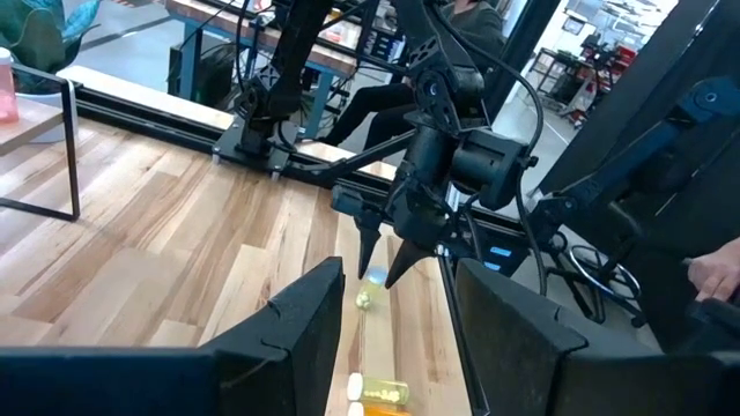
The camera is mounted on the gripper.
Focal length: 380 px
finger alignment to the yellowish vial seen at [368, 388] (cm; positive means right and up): (-1.6, -27.3)
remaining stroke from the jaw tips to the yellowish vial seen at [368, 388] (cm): 22.7
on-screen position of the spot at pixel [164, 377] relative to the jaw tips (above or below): below
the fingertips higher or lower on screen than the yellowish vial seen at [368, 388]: higher
